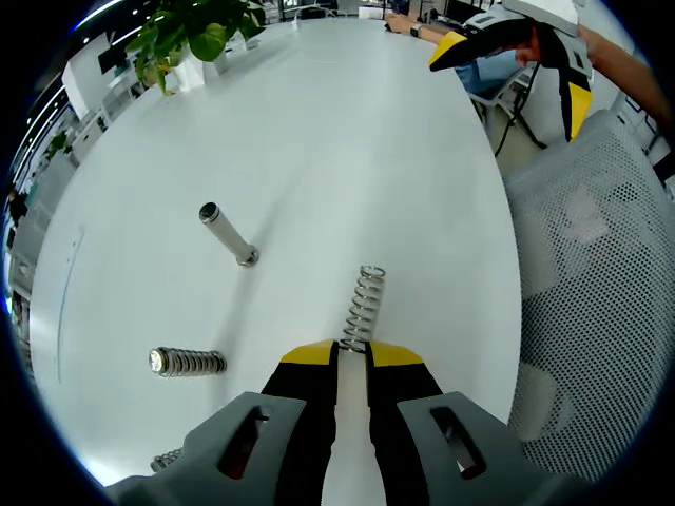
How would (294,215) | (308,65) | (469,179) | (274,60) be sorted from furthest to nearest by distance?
(274,60), (308,65), (469,179), (294,215)

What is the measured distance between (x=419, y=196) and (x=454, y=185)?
4.1cm

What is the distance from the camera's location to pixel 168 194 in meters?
0.178

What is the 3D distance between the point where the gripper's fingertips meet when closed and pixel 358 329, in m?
0.014

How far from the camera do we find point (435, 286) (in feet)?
0.458

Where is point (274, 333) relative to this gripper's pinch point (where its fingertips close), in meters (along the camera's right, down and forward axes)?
(-0.048, -0.005, 0.010)

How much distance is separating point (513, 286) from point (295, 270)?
0.165 m

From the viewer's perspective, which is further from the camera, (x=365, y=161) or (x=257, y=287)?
(x=365, y=161)

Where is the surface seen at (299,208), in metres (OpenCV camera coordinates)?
(-0.036, -0.029, 0.166)

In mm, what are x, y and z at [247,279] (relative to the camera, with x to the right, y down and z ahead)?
(-67, 23, 141)

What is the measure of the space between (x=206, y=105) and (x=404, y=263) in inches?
15.32

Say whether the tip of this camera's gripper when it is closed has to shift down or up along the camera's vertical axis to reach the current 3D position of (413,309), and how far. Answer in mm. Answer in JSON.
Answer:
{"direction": "up", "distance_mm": 19}

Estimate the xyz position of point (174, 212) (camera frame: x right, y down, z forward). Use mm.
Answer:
(-166, -33, 167)

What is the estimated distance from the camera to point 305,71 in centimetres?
30.1

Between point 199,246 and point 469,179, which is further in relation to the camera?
point 469,179

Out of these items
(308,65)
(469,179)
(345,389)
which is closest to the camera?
(345,389)

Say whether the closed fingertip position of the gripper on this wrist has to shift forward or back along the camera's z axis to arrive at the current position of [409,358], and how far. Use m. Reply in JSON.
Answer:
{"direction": "back", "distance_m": 0.029}

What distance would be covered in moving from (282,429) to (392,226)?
0.142 meters

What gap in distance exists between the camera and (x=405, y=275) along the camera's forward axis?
143mm

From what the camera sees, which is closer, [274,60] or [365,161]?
[365,161]

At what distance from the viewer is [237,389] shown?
0.108m

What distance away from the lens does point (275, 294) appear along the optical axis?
0.137m

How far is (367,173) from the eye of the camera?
18.2 cm

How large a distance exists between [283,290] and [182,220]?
0.122m

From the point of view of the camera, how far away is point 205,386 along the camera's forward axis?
0.106 meters

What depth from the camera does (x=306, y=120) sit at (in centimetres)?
21.9

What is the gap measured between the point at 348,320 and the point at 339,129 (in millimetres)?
187
